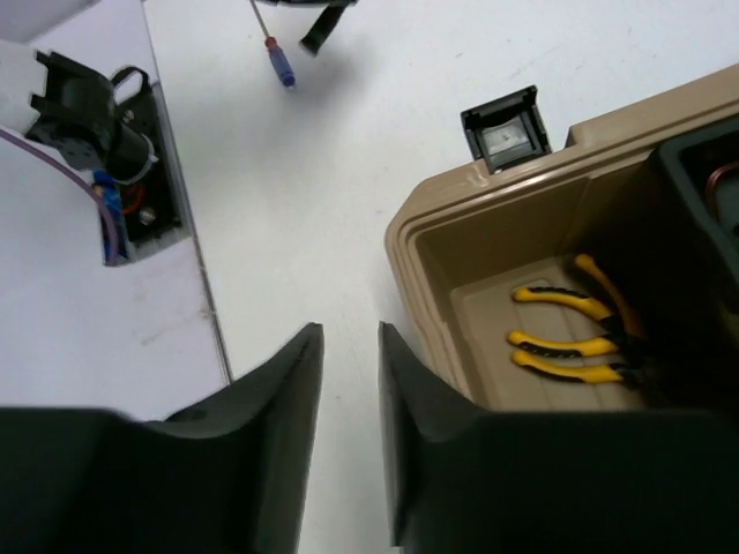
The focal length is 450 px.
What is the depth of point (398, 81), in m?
0.491
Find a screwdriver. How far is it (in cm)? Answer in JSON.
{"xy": [278, 58], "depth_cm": 52.9}
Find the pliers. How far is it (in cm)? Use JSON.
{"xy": [621, 339], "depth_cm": 36.0}
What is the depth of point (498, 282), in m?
0.406
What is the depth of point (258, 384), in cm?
9.3
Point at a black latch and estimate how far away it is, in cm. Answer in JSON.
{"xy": [504, 129], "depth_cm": 30.4}
